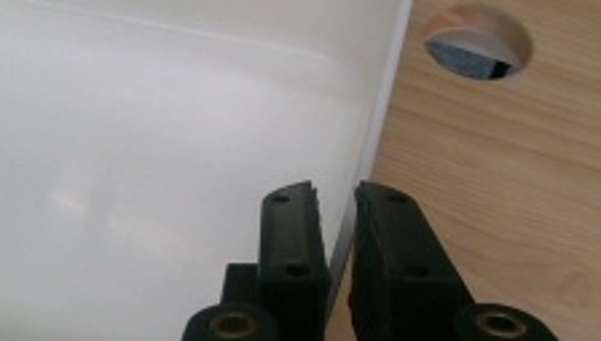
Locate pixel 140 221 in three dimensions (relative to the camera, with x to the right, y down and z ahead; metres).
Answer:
(-0.058, 0.019, 0.210)

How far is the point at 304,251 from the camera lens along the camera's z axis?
8.6 cm

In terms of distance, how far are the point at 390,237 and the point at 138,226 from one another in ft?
0.469

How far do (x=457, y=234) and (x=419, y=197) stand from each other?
0.020 m

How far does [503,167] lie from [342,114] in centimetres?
6.7

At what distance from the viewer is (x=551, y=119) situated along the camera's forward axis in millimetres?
247

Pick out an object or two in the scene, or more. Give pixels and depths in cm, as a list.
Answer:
- bin (41,130): 23.2 cm

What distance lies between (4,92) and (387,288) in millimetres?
220

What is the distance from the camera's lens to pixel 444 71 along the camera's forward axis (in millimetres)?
262

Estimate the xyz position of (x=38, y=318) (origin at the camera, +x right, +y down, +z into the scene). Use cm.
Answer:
(-8.7, 4.9, 18.7)

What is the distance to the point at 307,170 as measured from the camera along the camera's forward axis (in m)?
0.223

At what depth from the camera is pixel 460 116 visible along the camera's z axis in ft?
0.812

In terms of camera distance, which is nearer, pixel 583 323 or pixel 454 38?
pixel 583 323

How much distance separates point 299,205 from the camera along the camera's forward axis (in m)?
0.100

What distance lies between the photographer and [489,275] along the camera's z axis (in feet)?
0.677

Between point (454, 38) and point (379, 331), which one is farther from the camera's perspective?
point (454, 38)

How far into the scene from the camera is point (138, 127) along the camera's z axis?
23.5 cm

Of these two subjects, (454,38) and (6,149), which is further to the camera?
(454,38)
